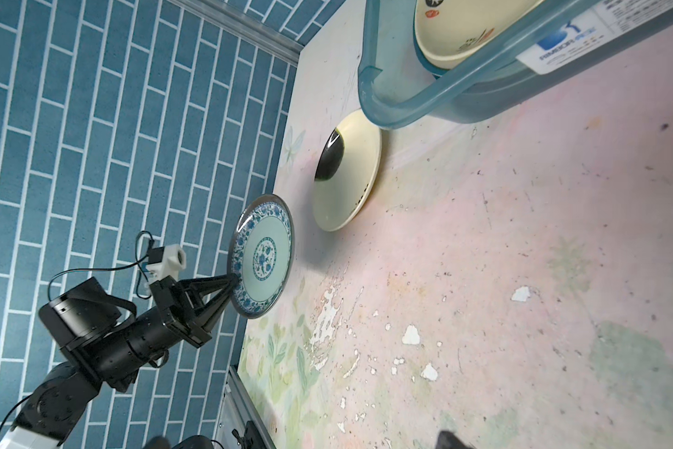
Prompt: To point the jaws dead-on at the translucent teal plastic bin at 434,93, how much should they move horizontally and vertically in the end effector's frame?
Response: 9.0 cm to the right and 9.3 cm up

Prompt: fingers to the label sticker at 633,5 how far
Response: 23.7 cm

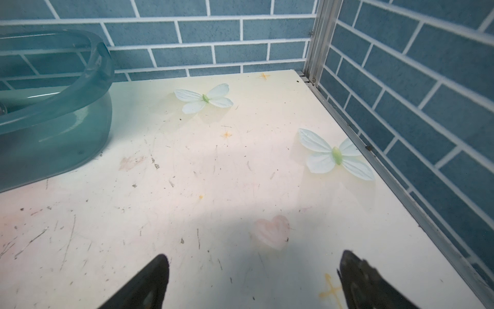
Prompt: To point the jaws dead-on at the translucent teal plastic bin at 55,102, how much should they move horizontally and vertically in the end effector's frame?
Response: 17.8 cm to the left and 6.1 cm up

